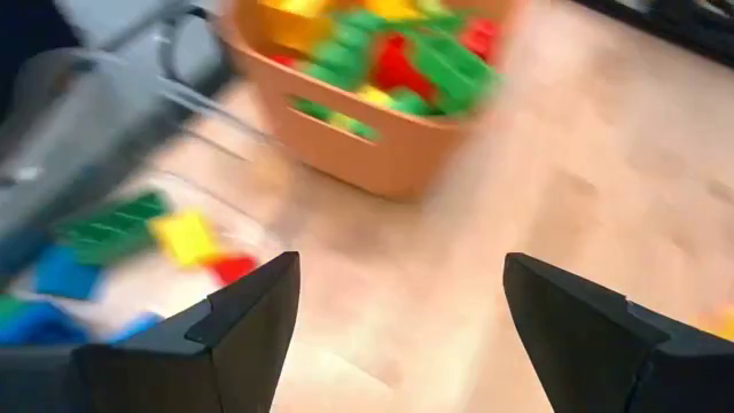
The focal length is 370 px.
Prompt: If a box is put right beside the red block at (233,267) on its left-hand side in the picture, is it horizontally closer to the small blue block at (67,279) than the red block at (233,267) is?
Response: Yes

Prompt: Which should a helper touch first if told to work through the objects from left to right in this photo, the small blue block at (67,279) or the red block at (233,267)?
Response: The small blue block

